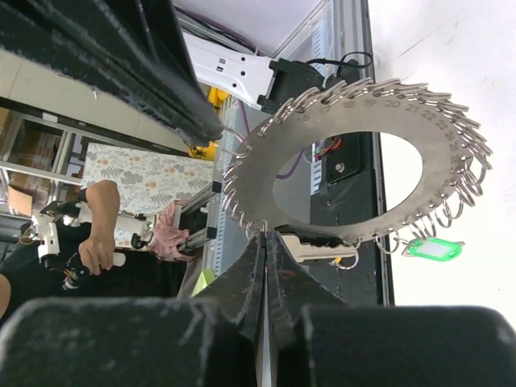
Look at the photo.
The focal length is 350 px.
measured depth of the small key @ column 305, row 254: 8.8 inches.
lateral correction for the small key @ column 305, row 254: Right by 1.0 inches.
